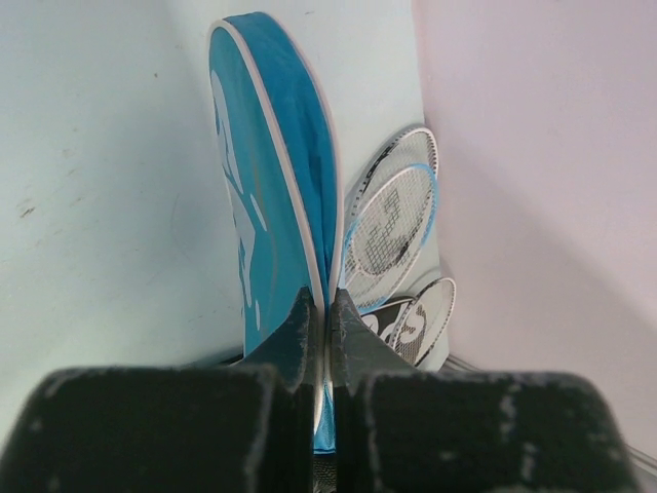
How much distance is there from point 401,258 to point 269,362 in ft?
1.934

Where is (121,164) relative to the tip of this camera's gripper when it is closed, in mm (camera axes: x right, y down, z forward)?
(-152, -80, 142)

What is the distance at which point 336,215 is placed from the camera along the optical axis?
13.9cm

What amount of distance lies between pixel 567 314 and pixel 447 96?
1.470 feet

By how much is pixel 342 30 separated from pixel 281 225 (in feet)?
1.099

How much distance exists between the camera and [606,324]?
669 millimetres

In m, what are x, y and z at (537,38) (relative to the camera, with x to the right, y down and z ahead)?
(0.226, -0.233, 0.438)

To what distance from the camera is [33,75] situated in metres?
0.237

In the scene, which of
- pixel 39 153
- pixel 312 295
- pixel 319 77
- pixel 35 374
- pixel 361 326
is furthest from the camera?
pixel 319 77

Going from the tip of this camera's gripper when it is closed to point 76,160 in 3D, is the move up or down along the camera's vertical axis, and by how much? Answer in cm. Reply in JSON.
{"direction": "up", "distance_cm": 7.8}

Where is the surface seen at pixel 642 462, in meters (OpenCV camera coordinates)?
(0.668, 0.459, 0.858)

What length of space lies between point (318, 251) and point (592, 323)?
72.4 centimetres

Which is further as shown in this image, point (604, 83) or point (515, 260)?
point (515, 260)

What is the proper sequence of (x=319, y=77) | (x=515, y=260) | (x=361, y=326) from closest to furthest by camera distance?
(x=361, y=326) < (x=319, y=77) < (x=515, y=260)

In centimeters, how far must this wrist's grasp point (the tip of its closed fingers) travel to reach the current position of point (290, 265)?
2.0

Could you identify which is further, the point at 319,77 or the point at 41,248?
the point at 319,77

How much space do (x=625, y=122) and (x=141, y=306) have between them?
536mm

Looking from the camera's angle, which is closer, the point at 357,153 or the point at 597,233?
the point at 357,153

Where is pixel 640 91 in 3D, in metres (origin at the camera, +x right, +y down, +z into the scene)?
(0.321, -0.165, 0.415)

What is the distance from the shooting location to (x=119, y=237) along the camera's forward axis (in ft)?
1.012

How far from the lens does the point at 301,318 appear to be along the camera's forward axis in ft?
0.362

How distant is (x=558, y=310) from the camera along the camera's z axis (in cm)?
71.8

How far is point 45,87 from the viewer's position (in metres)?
0.243

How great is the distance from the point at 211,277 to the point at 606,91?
1.521 feet

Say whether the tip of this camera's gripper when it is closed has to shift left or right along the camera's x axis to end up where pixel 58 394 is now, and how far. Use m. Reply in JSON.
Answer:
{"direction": "left", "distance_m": 0.021}

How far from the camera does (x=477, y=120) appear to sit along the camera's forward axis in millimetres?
555

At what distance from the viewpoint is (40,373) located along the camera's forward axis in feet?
0.971
